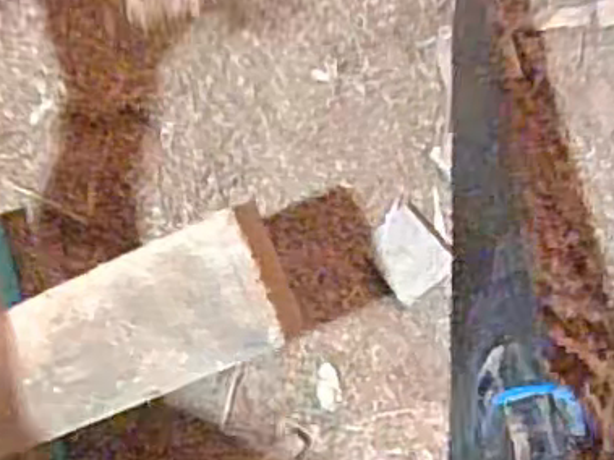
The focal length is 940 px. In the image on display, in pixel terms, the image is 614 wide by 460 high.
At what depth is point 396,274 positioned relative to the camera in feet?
1.90

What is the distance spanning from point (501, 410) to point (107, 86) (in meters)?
0.32

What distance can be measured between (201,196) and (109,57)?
10.1cm

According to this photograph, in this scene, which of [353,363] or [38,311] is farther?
[353,363]

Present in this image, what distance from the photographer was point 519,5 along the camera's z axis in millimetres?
590

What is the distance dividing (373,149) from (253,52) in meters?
0.09

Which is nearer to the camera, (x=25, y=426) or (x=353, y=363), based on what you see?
(x=25, y=426)

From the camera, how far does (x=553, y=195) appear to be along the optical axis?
22.75 inches

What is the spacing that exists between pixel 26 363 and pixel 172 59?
22.5 centimetres

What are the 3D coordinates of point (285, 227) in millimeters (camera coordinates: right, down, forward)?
(-13, -1, 565)

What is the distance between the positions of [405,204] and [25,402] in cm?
25.8

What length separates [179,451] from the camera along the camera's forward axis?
1.796ft

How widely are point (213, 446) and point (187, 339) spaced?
162mm

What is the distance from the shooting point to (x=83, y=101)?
569 millimetres

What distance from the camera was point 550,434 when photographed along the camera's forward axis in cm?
35.2

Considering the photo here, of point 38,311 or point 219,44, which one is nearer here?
point 38,311

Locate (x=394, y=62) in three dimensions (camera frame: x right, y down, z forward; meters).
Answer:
(0.051, -0.100, 0.587)

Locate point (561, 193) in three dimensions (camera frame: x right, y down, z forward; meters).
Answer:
(0.147, -0.020, 0.579)

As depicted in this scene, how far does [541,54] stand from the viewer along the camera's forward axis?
1.942 feet

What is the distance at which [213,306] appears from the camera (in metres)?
0.41

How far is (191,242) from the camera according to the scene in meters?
0.41
